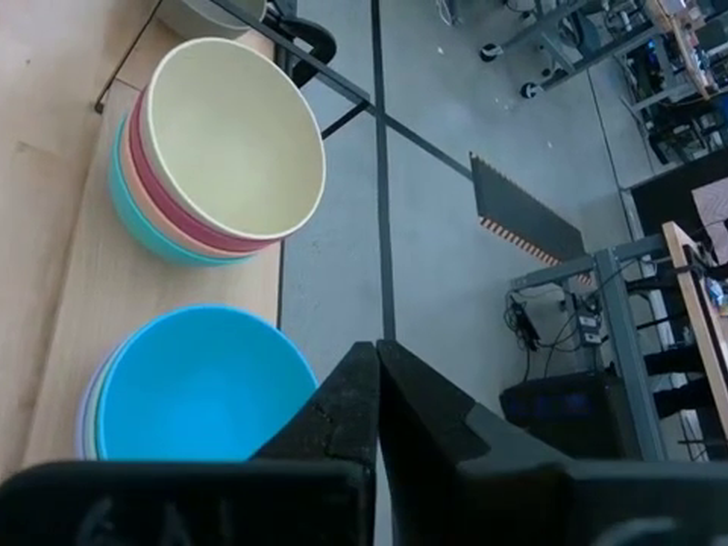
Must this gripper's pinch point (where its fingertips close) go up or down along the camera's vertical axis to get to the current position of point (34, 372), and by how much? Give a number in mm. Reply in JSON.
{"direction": "down", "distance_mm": 57}

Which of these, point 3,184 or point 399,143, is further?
point 399,143

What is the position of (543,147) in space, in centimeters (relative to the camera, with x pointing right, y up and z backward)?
(131.1, 91.9, -372.6)

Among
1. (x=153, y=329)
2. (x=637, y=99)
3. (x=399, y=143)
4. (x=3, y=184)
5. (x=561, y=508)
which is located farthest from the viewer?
(x=637, y=99)

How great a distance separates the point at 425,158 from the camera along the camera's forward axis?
252.5 cm

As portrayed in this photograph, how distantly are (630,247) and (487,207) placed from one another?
74.0 centimetres

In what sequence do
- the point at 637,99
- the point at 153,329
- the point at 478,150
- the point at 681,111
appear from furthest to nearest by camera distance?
1. the point at 637,99
2. the point at 681,111
3. the point at 478,150
4. the point at 153,329

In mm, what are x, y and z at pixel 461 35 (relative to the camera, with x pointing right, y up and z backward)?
(640, 1569, -3311)

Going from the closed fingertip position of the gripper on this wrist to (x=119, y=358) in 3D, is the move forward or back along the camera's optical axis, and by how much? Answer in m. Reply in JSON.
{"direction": "forward", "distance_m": 0.155}

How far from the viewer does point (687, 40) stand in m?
5.022

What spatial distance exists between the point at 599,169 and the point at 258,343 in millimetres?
4821

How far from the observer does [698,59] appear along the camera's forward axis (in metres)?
5.139

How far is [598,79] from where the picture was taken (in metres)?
5.448

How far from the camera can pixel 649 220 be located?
4545 millimetres

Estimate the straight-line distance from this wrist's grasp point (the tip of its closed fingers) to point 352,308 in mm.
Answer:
1718

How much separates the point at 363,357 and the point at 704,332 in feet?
8.011

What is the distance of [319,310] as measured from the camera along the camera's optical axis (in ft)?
5.586

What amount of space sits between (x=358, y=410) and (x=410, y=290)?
2043mm

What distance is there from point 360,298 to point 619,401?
1.151m

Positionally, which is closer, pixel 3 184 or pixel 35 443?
pixel 35 443

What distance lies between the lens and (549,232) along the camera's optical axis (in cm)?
331.1

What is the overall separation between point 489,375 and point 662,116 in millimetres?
4955

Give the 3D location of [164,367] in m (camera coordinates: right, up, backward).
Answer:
(-0.137, -0.065, -0.326)

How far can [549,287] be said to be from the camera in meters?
2.895

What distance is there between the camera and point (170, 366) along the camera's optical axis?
330 mm

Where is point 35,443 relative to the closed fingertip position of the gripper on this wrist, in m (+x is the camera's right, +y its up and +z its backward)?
(-0.229, -0.099, -0.209)

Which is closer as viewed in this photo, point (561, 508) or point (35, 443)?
point (561, 508)
